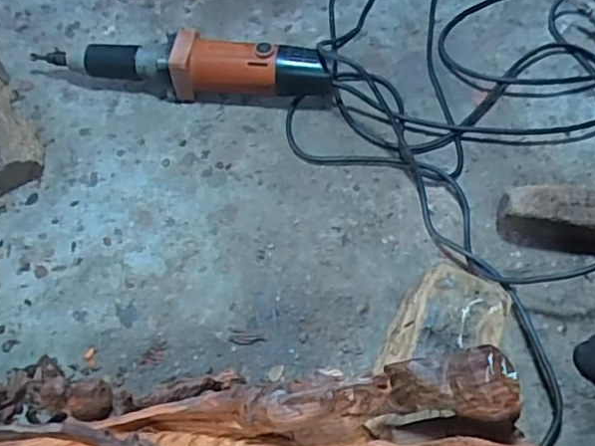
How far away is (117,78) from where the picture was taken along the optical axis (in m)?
0.747

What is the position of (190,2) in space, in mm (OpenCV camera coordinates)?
(-156, -323, 847)

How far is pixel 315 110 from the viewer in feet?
2.358

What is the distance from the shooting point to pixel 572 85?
727mm

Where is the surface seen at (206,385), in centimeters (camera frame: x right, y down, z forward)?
(-6.5, 11.7, 41.7)

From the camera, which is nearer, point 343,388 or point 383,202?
point 343,388

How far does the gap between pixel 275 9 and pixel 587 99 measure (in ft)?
1.406

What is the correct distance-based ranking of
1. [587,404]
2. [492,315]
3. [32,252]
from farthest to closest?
[32,252]
[587,404]
[492,315]

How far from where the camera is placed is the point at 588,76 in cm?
73.5

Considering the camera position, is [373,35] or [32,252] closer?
[32,252]

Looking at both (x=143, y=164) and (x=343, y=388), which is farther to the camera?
(x=143, y=164)

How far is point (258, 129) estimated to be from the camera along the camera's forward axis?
71.4 cm

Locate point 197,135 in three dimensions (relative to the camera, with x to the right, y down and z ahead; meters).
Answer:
(-0.124, -0.108, 0.716)

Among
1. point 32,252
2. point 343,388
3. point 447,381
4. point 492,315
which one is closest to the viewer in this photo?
point 343,388

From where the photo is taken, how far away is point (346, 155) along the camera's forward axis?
2.251 ft

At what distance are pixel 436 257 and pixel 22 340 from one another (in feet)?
1.452

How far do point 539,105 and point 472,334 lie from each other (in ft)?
1.249

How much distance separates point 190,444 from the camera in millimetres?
348

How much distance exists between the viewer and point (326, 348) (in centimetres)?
57.9

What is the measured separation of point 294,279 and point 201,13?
436 mm

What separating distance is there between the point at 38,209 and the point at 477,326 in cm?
50.1

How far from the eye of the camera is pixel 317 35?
79.8 centimetres

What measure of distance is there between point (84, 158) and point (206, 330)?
0.276 metres
